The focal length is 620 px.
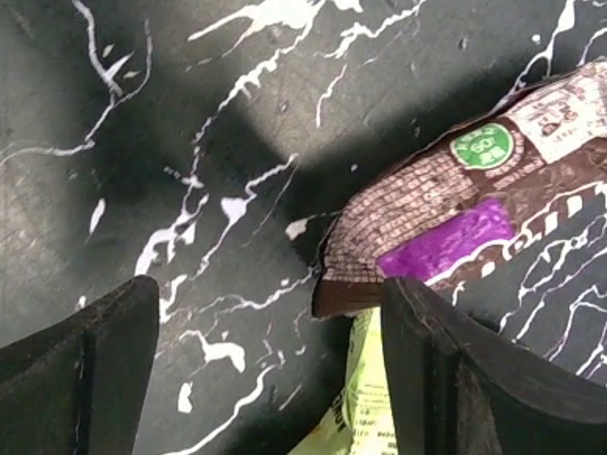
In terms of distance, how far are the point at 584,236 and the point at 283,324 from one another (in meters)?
0.115

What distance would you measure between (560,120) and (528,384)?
11.0cm

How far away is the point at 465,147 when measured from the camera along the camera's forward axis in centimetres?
17.1

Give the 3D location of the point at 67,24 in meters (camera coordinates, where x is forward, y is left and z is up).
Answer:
(0.155, 0.060, 0.052)

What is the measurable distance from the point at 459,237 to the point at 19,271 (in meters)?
0.123

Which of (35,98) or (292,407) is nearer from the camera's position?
(35,98)

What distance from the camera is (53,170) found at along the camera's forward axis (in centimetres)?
16.7

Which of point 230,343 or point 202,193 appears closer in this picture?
point 202,193

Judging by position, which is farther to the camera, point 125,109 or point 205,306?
point 205,306

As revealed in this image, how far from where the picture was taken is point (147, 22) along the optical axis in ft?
0.525

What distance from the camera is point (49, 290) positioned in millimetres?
178

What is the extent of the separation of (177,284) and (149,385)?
3.7 cm

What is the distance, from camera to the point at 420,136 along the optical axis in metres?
0.192

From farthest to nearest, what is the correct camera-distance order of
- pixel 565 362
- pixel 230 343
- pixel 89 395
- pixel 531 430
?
pixel 565 362 → pixel 230 343 → pixel 89 395 → pixel 531 430

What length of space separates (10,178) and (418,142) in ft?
0.393

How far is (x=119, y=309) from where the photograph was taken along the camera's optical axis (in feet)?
0.378

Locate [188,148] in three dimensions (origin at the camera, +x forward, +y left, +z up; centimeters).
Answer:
(17.5, 3.3, 2.2)

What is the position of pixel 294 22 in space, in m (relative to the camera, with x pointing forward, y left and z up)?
(0.170, 0.003, 0.057)

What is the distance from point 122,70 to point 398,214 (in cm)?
8.3

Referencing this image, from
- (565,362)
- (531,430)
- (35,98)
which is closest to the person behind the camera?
(531,430)

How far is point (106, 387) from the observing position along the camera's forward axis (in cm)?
10.6

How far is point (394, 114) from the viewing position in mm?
187

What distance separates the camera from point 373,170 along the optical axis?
192mm
